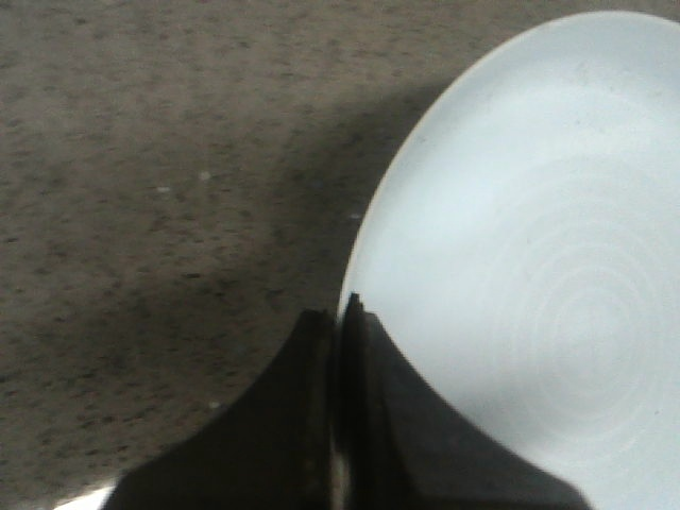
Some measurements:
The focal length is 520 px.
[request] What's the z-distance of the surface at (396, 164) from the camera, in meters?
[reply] 0.164 m
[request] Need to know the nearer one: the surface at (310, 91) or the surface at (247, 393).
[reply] the surface at (247, 393)
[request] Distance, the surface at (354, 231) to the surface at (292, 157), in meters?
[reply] 0.040 m
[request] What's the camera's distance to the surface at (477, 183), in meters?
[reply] 0.174 m
